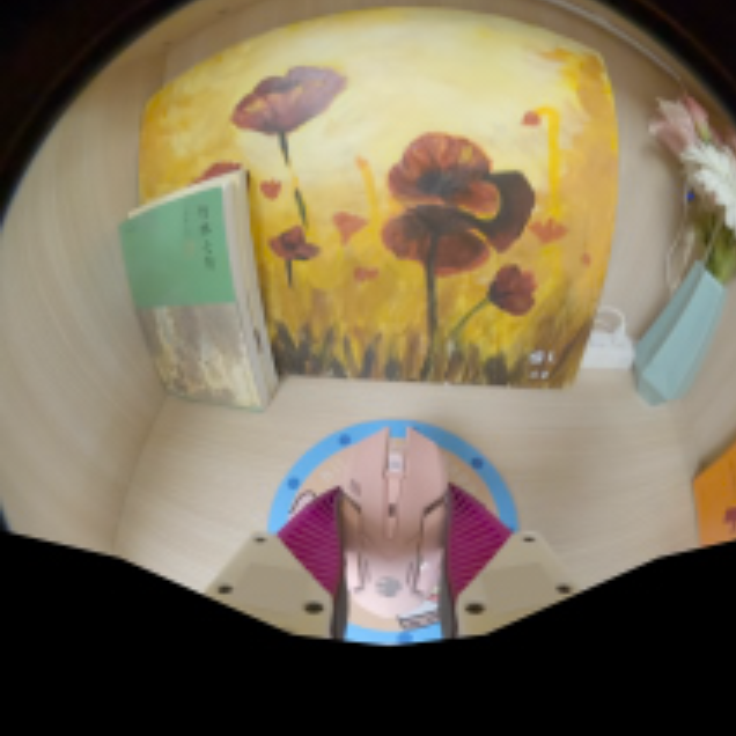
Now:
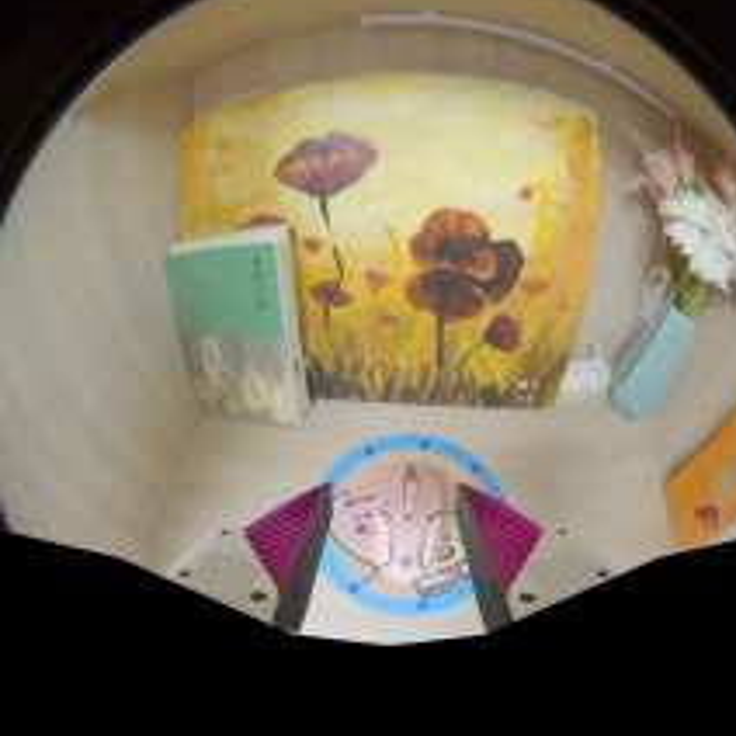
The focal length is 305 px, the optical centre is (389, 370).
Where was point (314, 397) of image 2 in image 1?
[282, 374]
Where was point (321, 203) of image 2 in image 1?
[280, 141]
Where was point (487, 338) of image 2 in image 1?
[492, 296]
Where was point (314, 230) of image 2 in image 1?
[272, 172]
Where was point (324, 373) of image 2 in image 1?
[291, 344]
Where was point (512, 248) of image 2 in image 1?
[519, 181]
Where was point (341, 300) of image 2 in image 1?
[306, 252]
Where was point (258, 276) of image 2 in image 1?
[206, 228]
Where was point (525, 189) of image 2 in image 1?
[531, 114]
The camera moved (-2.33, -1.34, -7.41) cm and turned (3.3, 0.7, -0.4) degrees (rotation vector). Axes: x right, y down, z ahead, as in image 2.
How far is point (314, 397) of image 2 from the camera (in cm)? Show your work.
Match in image 1: (282, 374)
Lens distortion: small
Corrected for the turn = (282, 374) rotated by (-3.3, -0.7, 0.4) degrees = (277, 391)
Disparity in x = 277 − 314 = -37 px
Pixels from centre = 277 − 389 = -112 px
Depth = (focal length × move right − pixels from centre × move ahead) ÷ disparity = (305 × (-2.33) − (-112) × (-7.41)) ÷ (-37) = (-710.65 − 829.92) ÷ (-37) = -1540.57 ÷ (-37) = 41.6 cm
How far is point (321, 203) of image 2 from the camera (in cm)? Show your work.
Match in image 1: (280, 141)
Lens distortion: too large to triangulate
Depth ≈ 27.2 cm
